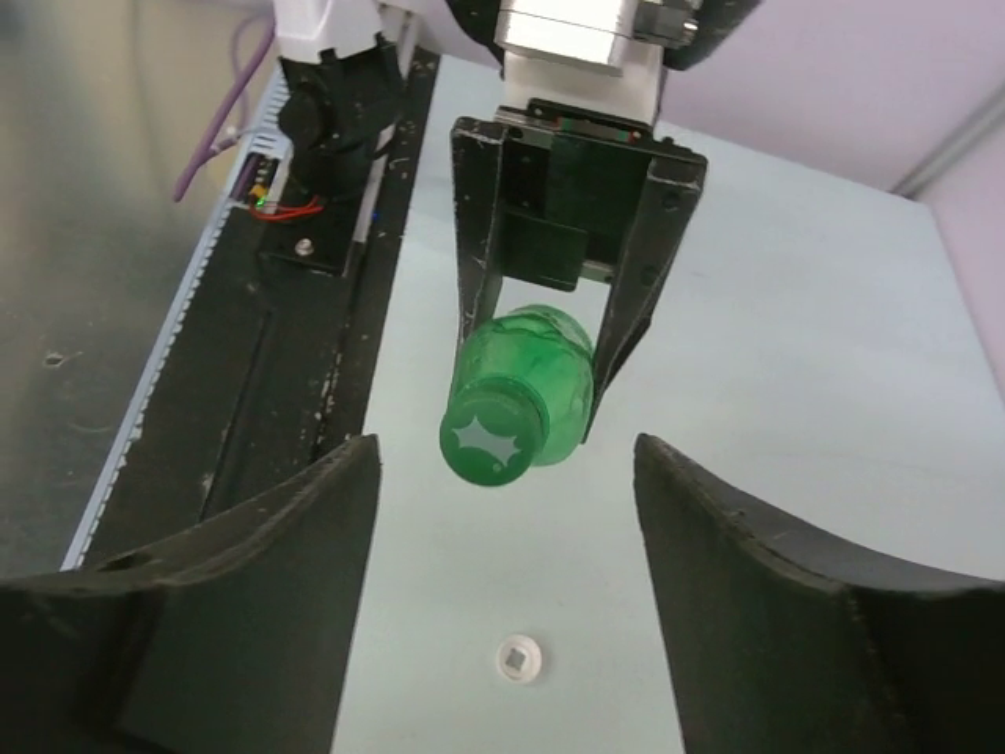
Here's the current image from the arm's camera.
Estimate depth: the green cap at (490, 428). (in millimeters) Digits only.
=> 182
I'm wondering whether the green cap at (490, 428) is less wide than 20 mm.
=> no
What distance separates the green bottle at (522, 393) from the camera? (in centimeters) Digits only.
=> 19.2
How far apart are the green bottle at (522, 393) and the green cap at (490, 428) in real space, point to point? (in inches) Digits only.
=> 0.7
